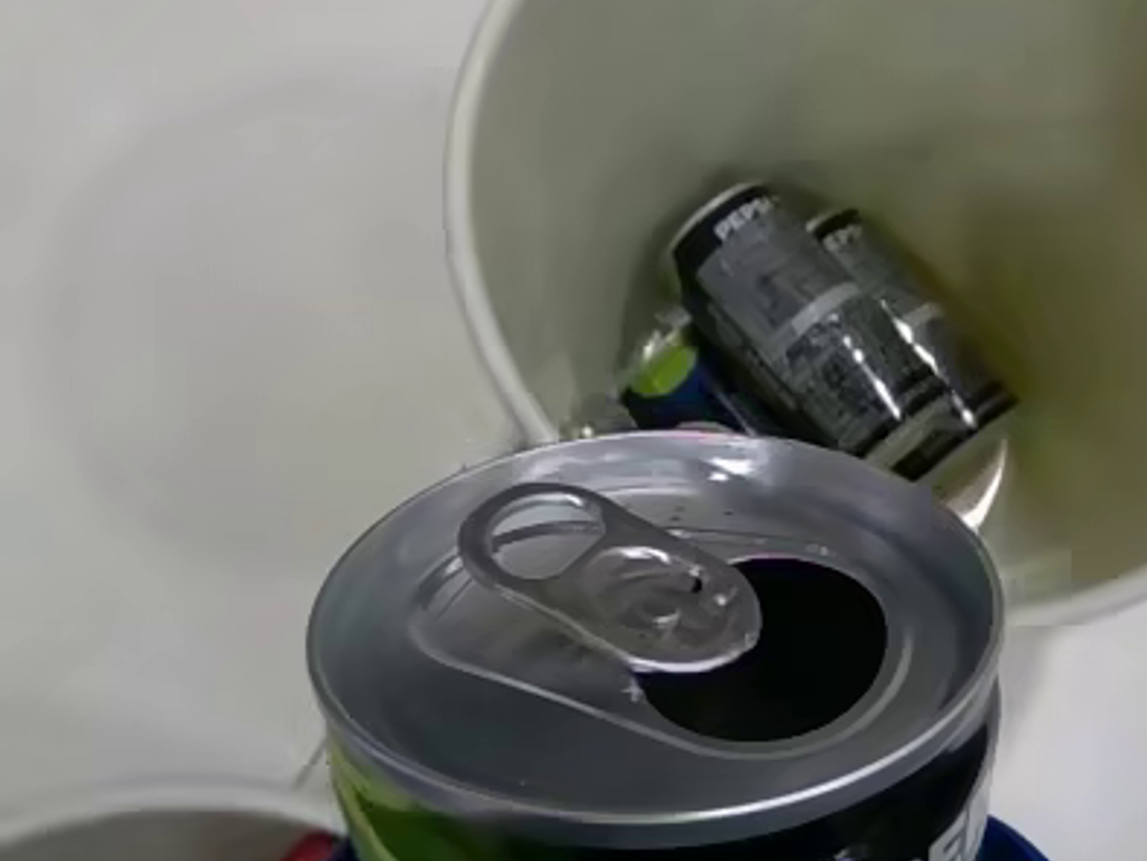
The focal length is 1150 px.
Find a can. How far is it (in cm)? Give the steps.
Location: (749, 274)
Edges: (697, 215), (928, 469)
Size in the image = sqrt((928 - 697)^2 + (469 - 215)^2) = 343 px
True size ≈ 11.8 cm
Depth = focal length * true size / size in the image = 1150 * 11.8 / 343 = 39.6 cm
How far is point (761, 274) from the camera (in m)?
0.392
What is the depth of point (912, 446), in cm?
38.4
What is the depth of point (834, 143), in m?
0.401
